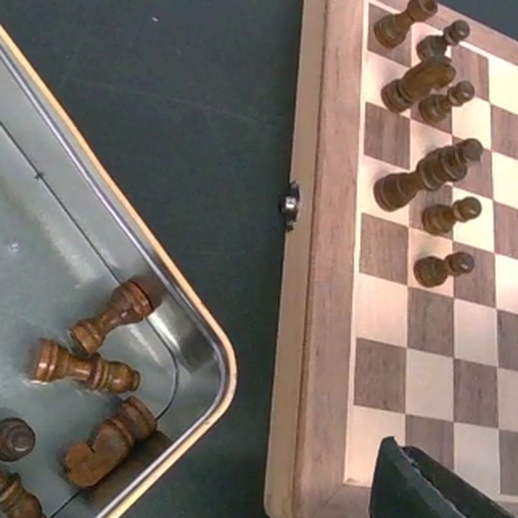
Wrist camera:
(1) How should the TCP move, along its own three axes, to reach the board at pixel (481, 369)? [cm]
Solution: right by 14.6 cm, then down by 11.4 cm, then forward by 19.0 cm
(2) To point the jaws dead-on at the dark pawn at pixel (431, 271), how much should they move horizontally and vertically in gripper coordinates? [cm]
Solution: right by 11.6 cm, then down by 6.5 cm
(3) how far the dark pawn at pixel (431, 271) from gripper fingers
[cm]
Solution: ~24.1 cm
